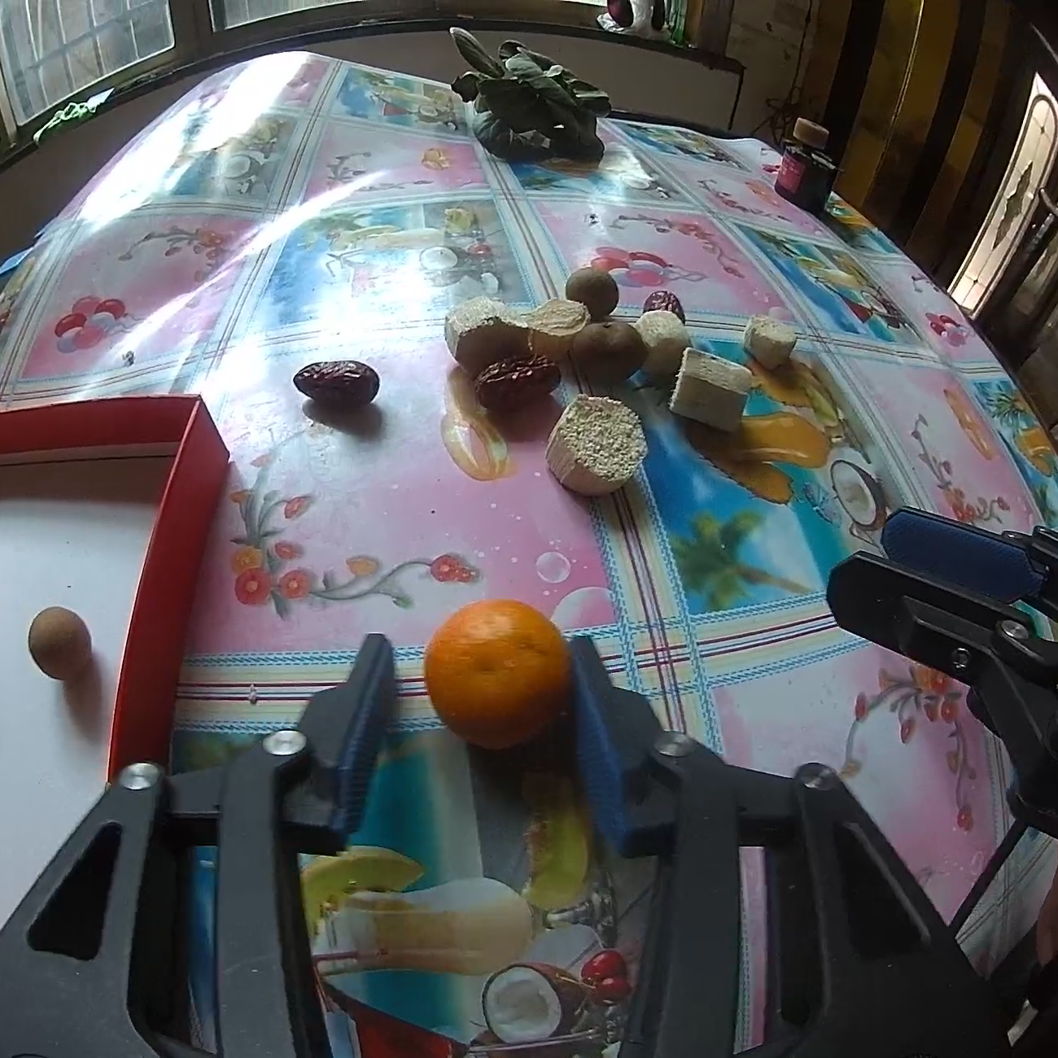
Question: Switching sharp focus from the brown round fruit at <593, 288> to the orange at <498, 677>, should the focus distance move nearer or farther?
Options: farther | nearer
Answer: nearer

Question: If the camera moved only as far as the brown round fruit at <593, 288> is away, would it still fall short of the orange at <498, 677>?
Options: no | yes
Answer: no

